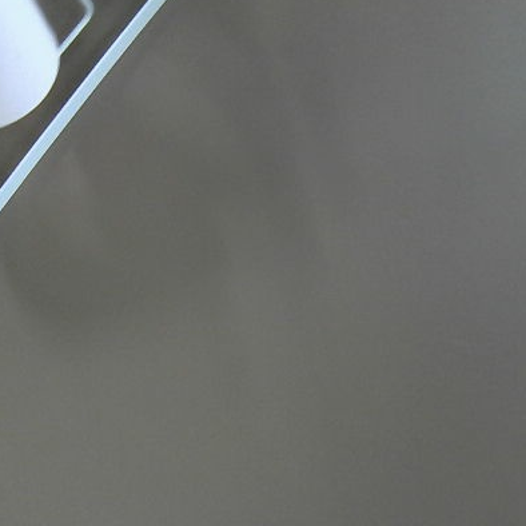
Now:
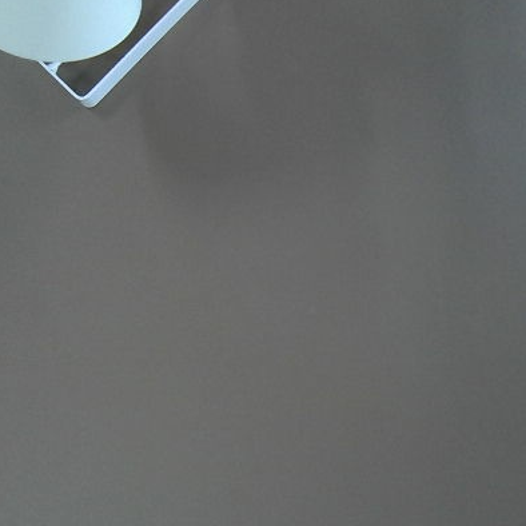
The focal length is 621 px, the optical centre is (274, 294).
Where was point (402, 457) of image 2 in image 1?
out of view
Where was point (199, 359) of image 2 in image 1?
out of view
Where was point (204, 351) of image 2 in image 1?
out of view
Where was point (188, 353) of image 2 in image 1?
out of view
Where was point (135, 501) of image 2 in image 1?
out of view
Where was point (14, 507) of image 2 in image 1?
out of view
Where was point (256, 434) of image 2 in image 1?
out of view
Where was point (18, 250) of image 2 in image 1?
out of view
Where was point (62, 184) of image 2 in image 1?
out of view
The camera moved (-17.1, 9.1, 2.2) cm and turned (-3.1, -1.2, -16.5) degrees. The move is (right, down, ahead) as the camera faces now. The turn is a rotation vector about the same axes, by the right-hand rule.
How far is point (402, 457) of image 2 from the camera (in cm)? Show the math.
Same point in image 1: out of view, so can't triangulate
Estimated depth ≈ 33.6 cm
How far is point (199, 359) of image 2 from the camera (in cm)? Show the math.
Same point in image 1: out of view, so can't triangulate
Estimated depth ≈ 33.6 cm
